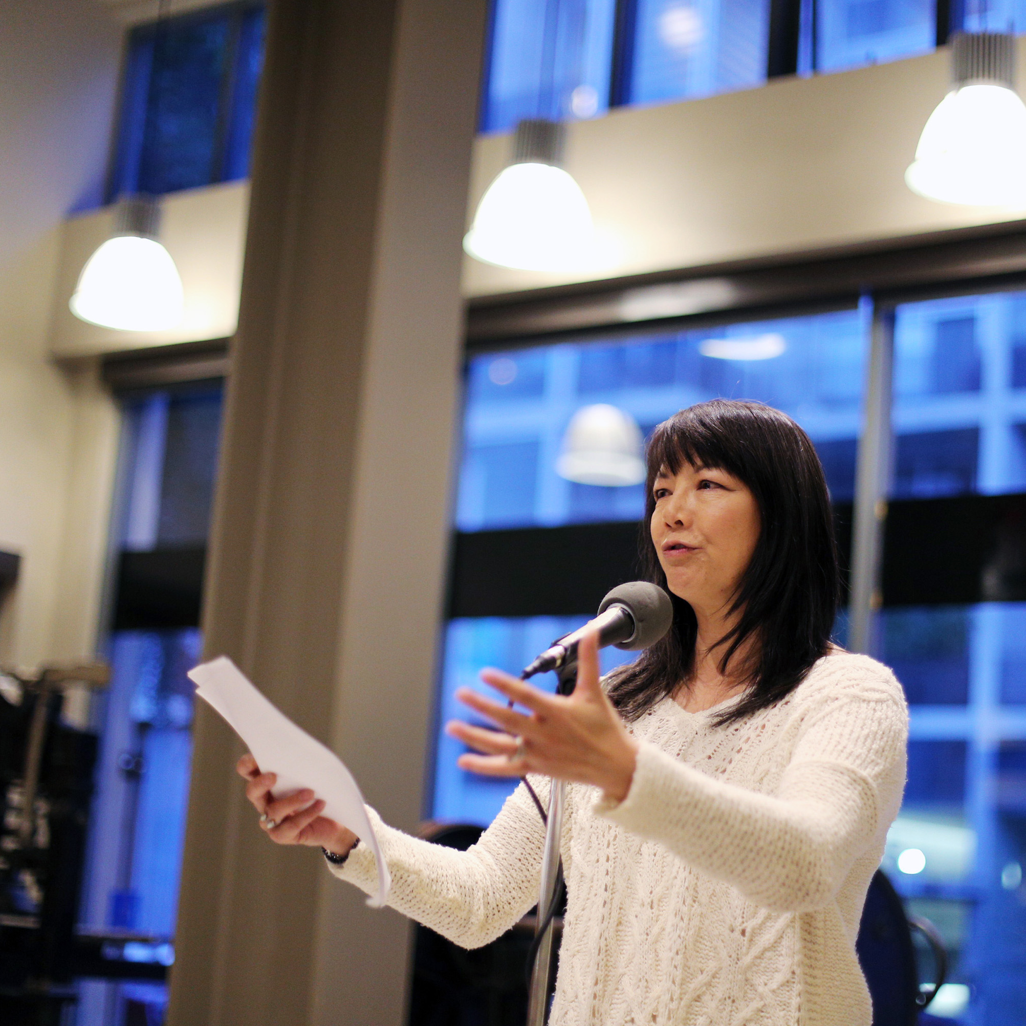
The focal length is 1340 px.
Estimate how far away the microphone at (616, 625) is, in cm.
149.9
